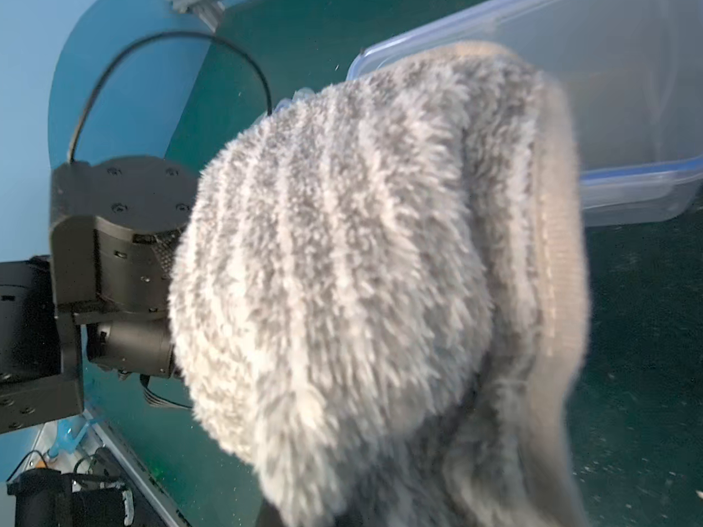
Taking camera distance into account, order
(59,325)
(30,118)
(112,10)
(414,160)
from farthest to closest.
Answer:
1. (112,10)
2. (30,118)
3. (59,325)
4. (414,160)

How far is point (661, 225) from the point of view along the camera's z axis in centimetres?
29.1

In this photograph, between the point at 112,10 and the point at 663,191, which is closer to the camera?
the point at 663,191

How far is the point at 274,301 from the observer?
7.1cm

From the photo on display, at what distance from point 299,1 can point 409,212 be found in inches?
25.63

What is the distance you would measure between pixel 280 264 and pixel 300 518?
4.2cm

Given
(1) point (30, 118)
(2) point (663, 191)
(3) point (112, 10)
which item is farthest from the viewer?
(3) point (112, 10)

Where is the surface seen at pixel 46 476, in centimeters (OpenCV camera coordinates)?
(-31.8, 20.8, 34.0)

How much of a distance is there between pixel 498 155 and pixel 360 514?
6.7cm

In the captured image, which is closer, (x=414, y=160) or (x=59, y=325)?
(x=414, y=160)

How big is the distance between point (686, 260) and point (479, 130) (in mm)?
276

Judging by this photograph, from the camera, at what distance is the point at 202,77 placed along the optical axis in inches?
26.47

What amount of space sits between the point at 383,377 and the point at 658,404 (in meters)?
0.266

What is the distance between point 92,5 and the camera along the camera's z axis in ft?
1.783

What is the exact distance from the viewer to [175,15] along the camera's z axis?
648 millimetres

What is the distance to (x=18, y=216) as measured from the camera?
514 mm

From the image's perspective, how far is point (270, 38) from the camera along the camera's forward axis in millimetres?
595

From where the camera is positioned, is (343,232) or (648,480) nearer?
(343,232)

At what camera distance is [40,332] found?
15.7 cm

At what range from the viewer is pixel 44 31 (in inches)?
19.66

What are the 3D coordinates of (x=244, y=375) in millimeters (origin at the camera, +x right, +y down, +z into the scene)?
(-22, 21, 73)

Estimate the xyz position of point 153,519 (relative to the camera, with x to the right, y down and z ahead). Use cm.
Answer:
(-23.1, 27.8, 40.0)

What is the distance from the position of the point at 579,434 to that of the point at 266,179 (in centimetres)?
28.0
